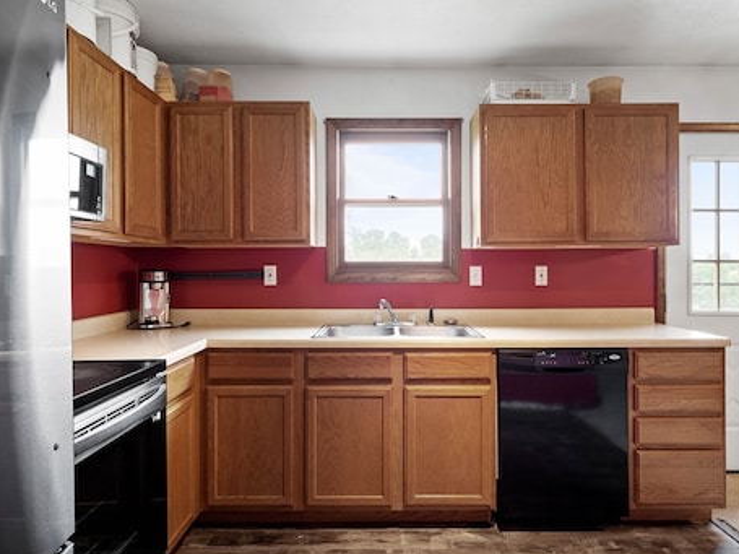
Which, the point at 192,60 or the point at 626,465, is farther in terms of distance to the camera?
the point at 192,60

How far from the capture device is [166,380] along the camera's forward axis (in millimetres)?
2152

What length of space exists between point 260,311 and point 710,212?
272 centimetres

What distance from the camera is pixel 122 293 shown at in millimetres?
3094

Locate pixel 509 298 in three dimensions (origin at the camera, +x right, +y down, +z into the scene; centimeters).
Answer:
(82, 12, 315)

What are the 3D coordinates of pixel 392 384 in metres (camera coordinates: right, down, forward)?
(0.11, 0.49, 2.54)

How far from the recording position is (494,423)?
2499 millimetres

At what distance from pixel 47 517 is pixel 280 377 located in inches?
59.6

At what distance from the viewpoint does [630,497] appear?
2456 millimetres

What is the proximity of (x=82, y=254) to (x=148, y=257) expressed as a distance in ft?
1.91

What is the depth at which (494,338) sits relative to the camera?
2.54m

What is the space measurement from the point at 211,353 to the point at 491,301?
5.09 feet

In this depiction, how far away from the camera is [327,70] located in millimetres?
3217

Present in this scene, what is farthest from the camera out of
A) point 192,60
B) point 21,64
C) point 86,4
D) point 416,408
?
point 192,60

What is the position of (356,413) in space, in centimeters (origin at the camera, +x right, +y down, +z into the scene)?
(-5, 63, 255)

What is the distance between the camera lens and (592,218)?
275 cm

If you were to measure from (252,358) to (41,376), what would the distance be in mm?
1574

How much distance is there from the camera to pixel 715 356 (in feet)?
7.94

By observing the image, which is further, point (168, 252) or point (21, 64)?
point (168, 252)

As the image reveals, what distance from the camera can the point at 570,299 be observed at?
123 inches

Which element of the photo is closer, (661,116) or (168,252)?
(661,116)

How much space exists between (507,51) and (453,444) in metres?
2.07

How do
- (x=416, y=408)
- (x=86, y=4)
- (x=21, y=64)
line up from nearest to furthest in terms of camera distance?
(x=21, y=64), (x=86, y=4), (x=416, y=408)
